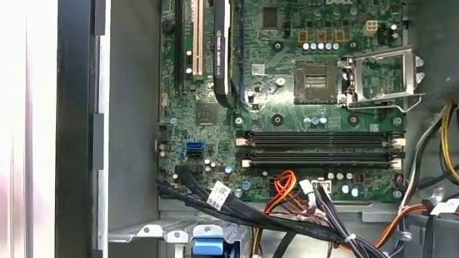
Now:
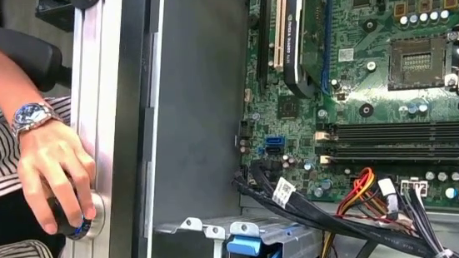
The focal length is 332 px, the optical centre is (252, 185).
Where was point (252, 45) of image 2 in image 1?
[167, 50]
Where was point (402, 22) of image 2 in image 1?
[305, 47]
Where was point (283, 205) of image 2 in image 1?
[219, 207]
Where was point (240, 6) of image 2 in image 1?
[154, 9]
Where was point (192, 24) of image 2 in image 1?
[120, 26]
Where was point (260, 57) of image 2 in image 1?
[177, 63]
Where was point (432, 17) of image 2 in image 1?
[327, 46]
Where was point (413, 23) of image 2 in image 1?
[312, 49]
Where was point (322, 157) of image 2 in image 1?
[245, 161]
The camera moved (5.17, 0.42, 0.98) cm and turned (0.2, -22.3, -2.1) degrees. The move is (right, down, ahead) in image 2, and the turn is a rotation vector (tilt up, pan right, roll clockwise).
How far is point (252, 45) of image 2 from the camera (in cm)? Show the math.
Match in image 1: (167, 50)
Lens distortion: small
Without the rotation = (167, 50) rotated by (-0.2, 22.3, 2.1) degrees = (303, 53)
Disparity in x = 303 - 252 = 51 px
Pixels from centre = 303 - 252 = 51 px
Depth = (focal length × move right - pixels from centre × move ahead) / disparity = (332 × 5.17 - 51 × 0.98) / 51 = (1716.44 - 49.98) / 51 = 1666.46 / 51 = 32.7 cm
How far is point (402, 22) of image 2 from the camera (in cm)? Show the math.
Match in image 1: (305, 47)
Lens distortion: small
Without the rotation = (305, 47) rotated by (-0.2, 22.3, 2.1) degrees = (460, 31)
Disparity in x = 460 - 402 = 58 px
Pixels from centre = 460 - 252 = 208 px
Depth = (focal length × move right - pixels from centre × move ahead) / disparity = (332 × 5.17 - 208 × 0.98) / 58 = (1716.44 - 203.84) / 58 = 1512.6 / 58 = 26.1 cm
